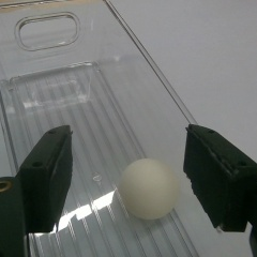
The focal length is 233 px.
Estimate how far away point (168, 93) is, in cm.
23.9
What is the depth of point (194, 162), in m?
0.094
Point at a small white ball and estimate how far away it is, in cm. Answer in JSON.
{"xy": [147, 187], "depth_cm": 14.4}
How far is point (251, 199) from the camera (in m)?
0.071
